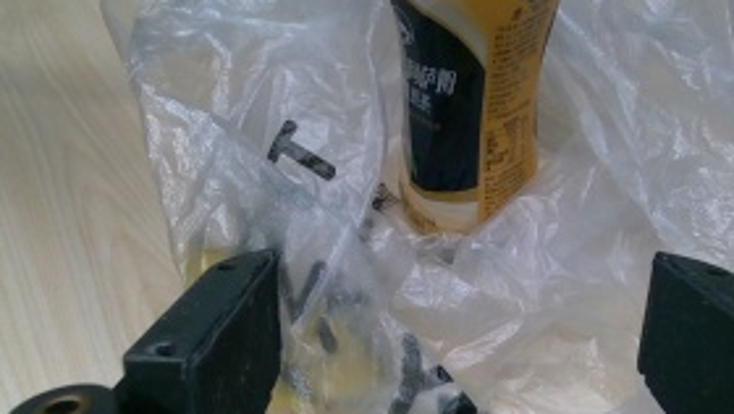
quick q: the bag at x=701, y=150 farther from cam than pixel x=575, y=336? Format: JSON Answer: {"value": false}
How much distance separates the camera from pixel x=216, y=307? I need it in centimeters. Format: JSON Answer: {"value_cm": 8}
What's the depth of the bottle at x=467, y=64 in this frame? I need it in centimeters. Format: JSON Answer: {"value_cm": 18}
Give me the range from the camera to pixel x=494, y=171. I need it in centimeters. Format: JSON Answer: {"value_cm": 21}
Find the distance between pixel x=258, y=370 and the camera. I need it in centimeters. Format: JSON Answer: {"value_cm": 9}
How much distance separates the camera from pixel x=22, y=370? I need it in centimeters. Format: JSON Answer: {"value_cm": 23}
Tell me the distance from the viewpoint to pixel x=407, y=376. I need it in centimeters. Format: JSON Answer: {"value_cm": 17}
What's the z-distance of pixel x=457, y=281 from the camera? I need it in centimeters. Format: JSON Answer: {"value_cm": 20}
